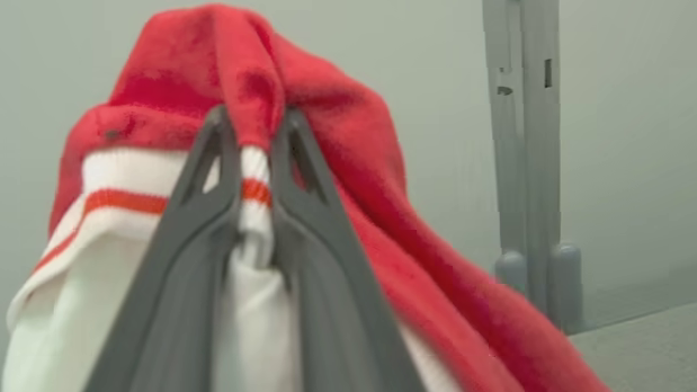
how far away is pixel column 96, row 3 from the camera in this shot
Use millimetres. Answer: 517 millimetres
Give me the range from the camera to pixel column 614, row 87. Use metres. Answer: 0.687 metres
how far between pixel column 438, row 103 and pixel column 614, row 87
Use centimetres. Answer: 20.3 centimetres
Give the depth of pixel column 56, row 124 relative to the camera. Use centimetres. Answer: 56.8 centimetres
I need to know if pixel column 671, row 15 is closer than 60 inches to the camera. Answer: yes
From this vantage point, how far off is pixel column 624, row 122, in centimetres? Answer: 71.3 centimetres
